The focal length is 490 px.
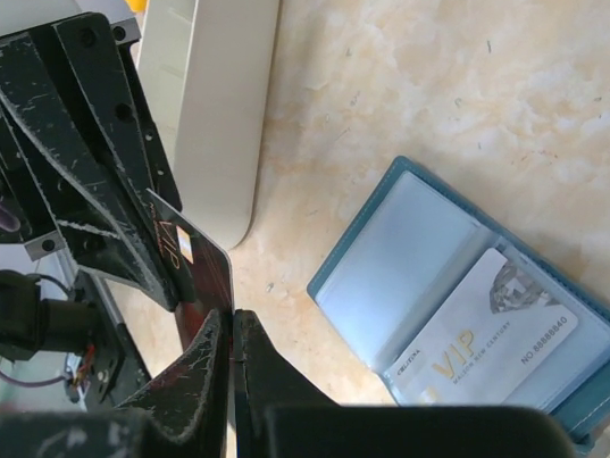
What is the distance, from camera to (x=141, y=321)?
1.662ft

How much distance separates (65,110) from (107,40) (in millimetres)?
35

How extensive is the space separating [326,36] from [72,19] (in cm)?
22.4

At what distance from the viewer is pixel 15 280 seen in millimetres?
496

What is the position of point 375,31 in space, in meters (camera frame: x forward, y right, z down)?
(0.341, 0.046, -0.132)

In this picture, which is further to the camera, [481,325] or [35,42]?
[481,325]

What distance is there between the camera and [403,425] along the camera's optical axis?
1.32 inches

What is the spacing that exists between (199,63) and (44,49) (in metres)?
0.181

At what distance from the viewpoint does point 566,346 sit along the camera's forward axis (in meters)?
0.202

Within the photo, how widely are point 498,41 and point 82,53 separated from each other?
0.209 meters

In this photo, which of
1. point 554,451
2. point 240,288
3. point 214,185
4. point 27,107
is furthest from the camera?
point 240,288

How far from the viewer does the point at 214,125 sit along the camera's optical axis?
1.204 feet

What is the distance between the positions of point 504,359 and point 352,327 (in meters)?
0.087

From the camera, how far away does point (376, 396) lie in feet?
0.922

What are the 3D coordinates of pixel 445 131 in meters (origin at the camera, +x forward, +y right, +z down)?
(0.285, 0.077, -0.054)

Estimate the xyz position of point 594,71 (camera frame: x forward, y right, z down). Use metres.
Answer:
(0.236, 0.128, -0.070)

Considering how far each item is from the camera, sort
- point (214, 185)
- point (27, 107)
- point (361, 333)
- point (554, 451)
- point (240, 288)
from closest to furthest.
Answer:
point (554, 451), point (27, 107), point (361, 333), point (214, 185), point (240, 288)

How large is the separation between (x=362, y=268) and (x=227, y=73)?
192 millimetres

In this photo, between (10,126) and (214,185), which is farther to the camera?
(214,185)

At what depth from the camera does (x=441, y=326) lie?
9.83 inches

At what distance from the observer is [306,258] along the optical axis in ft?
1.131

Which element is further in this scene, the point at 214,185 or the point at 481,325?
the point at 214,185

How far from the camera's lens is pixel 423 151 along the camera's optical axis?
293 mm
